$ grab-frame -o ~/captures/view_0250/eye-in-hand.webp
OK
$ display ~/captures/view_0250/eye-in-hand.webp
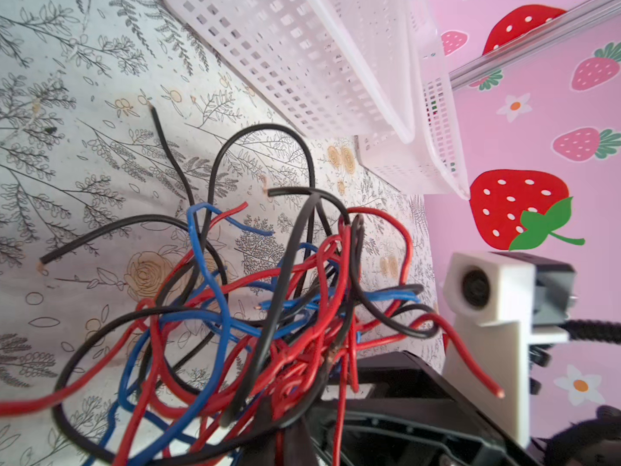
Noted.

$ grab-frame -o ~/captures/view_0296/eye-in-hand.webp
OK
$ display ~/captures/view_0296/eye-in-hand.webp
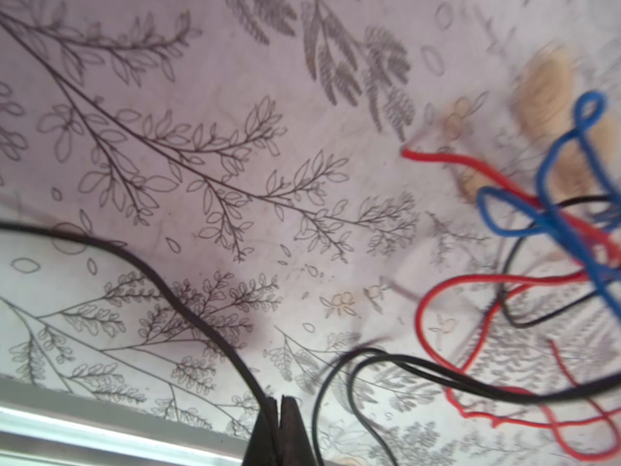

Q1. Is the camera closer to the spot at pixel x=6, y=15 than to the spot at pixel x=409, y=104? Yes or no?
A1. Yes

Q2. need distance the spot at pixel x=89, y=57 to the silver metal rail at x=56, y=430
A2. 11.1 centimetres

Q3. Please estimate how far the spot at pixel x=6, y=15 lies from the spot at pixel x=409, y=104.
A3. 10.9 centimetres

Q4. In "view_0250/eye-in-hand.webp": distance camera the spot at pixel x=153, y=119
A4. 18.5 centimetres

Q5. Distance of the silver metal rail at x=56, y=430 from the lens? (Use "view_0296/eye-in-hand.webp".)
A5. 8.8 centimetres

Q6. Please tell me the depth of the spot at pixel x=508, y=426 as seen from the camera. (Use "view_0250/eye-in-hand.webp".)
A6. 14.5 centimetres

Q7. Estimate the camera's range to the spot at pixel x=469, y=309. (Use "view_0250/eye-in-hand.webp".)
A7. 16.0 centimetres

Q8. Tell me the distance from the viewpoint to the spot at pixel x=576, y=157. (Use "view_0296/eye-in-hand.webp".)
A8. 14.2 centimetres

